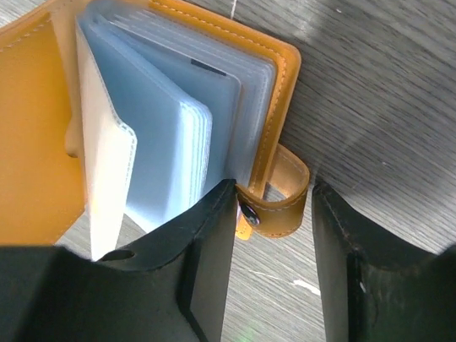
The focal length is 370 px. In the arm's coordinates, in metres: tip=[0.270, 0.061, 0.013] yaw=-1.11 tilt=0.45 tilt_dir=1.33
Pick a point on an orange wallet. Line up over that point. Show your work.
Orange wallet: pixel (6, 177)
Where the gripper would land: (271, 188)
Error right in the image ≈ -0.067 m
Error up in the image ≈ 0.028 m
Image right, in the arm's axes = (cos(yaw), sin(yaw)) = (cos(-1.11), sin(-1.11)) = (0.445, -0.896)
Image up, in the arm's axes = (-sin(yaw), cos(yaw)) = (0.896, 0.445)
Move = error right × image right + error up × image up = -0.067 × (0.445, -0.896) + 0.028 × (0.896, 0.445) = (-0.005, 0.072) m
New position = tip + move = (0.270, 0.061) + (-0.005, 0.072) = (0.265, 0.133) m
Length of the move = √((-0.005)² + 0.072²) = 0.072 m
Lined up already (within 0.02 m)? 0.072 ≥ 0.02, so no
